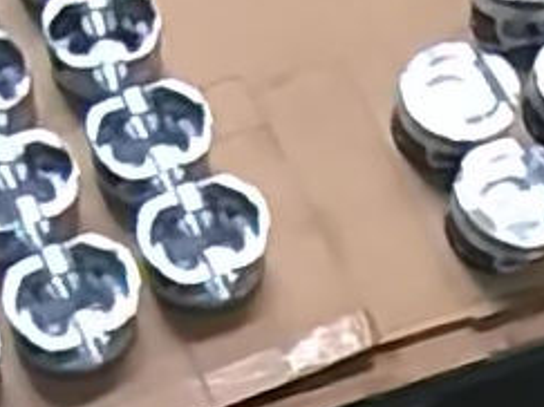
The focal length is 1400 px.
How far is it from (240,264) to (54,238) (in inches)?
4.99

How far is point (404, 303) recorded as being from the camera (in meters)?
0.99

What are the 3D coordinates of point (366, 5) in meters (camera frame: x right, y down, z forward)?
(0.077, -0.162, 1.142)

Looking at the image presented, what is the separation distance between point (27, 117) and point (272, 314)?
227 millimetres

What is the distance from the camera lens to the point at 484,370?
3.284ft

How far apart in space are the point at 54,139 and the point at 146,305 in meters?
0.13

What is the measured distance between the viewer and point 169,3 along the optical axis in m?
1.14

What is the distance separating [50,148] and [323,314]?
221 mm

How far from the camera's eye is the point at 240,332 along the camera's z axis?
0.97 m

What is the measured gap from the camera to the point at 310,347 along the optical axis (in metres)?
0.97

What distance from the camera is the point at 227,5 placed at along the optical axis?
45.10 inches

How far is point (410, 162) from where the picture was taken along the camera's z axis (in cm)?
103.8

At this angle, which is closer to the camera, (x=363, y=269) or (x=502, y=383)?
(x=363, y=269)

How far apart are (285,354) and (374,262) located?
0.09 meters

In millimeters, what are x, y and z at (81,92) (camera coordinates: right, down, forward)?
(-140, -81, 1023)

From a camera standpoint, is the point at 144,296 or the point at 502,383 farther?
the point at 502,383

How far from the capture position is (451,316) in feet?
3.26

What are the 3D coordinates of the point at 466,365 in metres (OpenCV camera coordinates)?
(0.137, 0.114, 0.997)

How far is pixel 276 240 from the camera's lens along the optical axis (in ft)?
3.22

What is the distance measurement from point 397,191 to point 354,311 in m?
0.11
